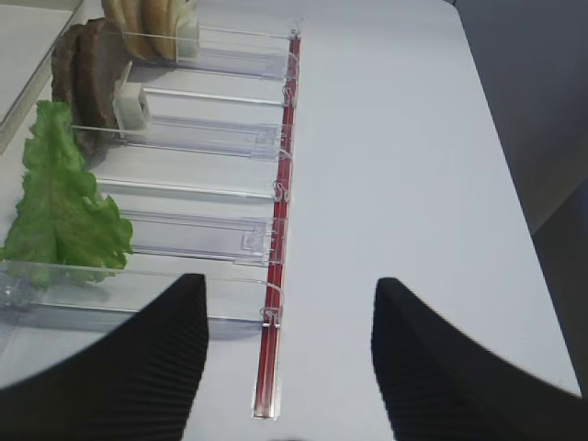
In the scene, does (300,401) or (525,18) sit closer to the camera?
(300,401)

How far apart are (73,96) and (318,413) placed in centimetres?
26.0

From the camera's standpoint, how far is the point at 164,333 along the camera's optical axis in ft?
0.282

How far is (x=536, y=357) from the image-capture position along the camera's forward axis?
299 mm

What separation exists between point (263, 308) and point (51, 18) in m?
0.396

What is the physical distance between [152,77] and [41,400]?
0.421m

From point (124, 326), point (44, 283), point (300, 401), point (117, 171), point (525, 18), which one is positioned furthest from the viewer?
point (525, 18)

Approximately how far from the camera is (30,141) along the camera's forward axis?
24.4cm

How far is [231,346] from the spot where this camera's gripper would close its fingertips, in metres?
0.179

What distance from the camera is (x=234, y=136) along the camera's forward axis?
400 mm

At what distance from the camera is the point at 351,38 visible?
0.513 m

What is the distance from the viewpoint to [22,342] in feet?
0.904

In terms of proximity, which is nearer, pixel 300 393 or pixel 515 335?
pixel 300 393

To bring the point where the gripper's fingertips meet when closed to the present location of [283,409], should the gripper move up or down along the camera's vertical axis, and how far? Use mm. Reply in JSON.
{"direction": "down", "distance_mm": 94}

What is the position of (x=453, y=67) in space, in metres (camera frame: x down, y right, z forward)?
(-0.152, 0.172, 0.494)

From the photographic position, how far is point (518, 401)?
0.209ft

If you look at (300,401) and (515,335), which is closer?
(300,401)

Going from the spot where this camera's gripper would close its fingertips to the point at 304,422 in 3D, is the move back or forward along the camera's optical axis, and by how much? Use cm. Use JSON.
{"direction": "forward", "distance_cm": 14.0}

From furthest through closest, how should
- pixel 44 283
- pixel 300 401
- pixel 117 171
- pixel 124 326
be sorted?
pixel 117 171
pixel 44 283
pixel 300 401
pixel 124 326

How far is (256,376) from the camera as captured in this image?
10.83 inches

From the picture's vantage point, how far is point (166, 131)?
396 millimetres

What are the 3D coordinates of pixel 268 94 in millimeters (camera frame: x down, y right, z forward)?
(-111, -27, 441)

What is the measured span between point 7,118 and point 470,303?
401mm

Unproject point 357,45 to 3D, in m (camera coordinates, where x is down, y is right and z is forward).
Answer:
(-0.181, 0.069, 0.505)

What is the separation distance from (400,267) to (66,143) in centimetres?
23.4

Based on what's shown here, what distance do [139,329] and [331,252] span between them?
0.837ft

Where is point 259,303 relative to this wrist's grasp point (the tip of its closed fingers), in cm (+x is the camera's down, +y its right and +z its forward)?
(4.1, -2.5, 18.1)
